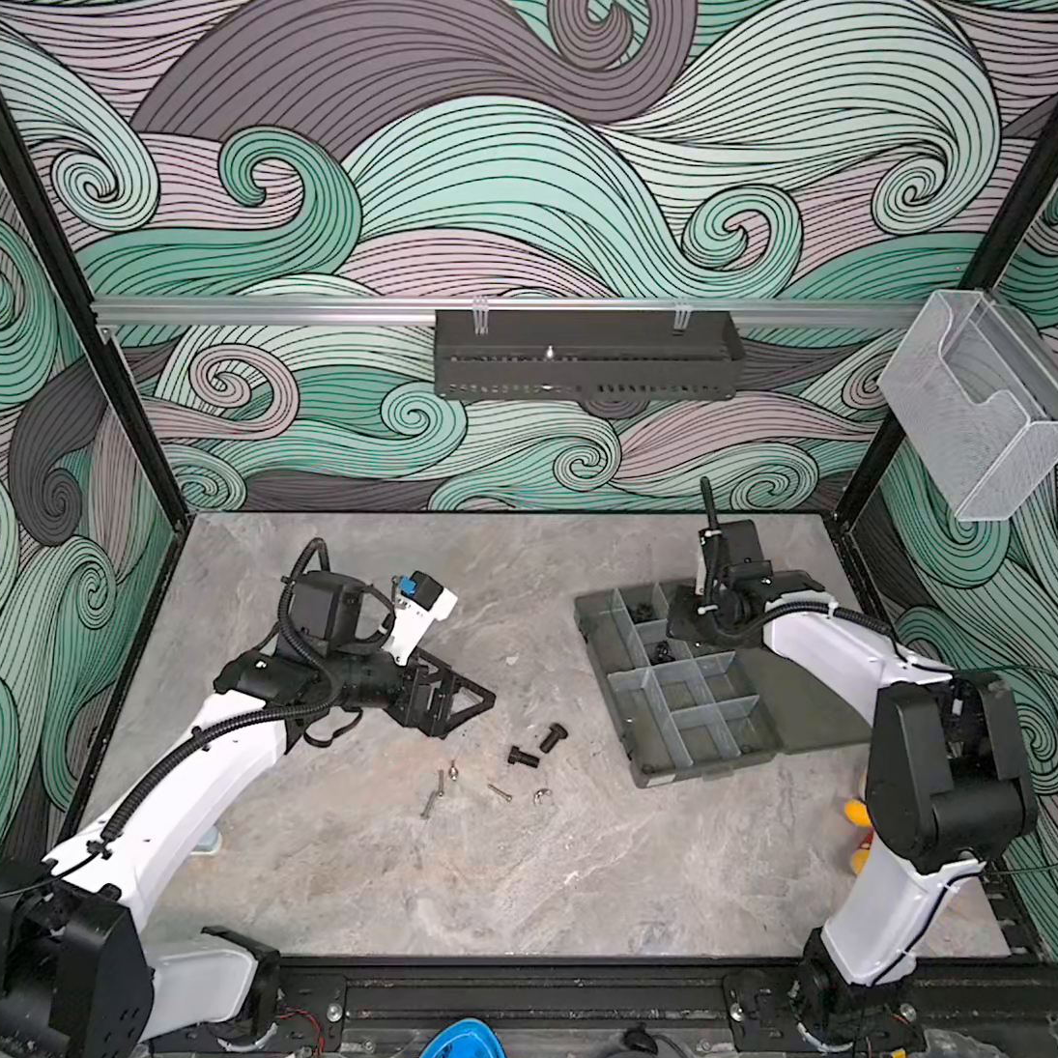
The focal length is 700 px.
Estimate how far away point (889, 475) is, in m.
1.163
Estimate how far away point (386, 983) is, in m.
0.779
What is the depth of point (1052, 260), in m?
0.833
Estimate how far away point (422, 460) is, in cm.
117.9
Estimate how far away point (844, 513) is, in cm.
125.1
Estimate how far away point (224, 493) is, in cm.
125.0
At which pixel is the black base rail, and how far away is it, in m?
(538, 1011), 0.761 m
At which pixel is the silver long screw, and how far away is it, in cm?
(442, 774), 93.2 cm
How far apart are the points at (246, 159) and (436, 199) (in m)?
0.229
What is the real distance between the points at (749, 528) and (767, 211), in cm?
42.6
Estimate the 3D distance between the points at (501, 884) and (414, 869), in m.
0.108
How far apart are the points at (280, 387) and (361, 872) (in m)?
0.711
